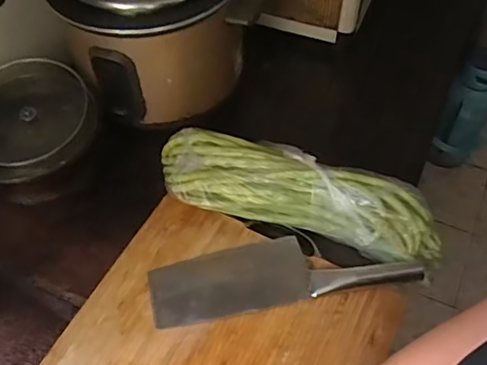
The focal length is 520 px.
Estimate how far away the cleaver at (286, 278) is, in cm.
60.8
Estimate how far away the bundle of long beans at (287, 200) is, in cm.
64.1
